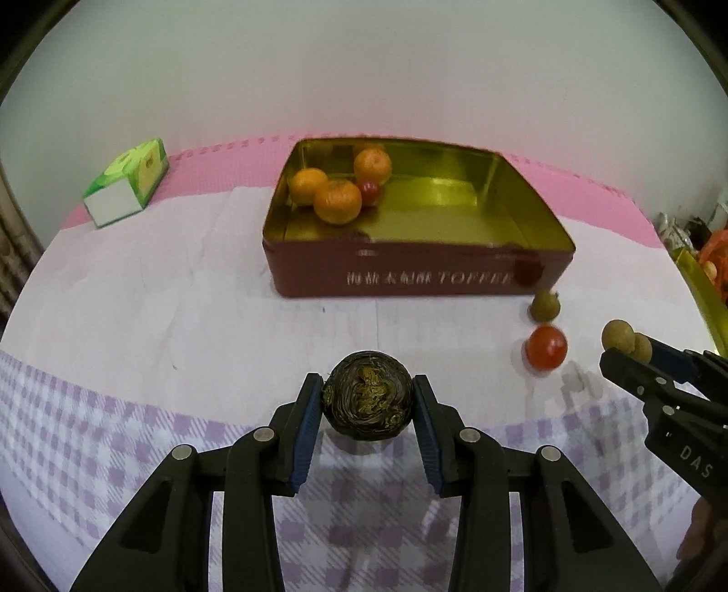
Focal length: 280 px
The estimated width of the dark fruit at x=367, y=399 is 3.7 centimetres.
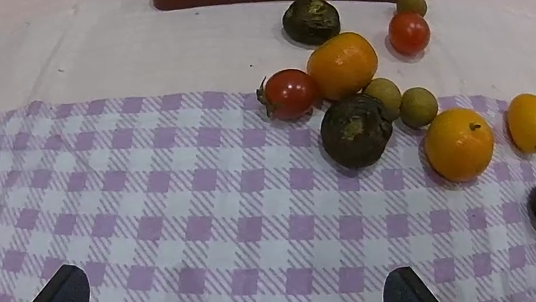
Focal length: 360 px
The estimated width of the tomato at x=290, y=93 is 3.0 centimetres.
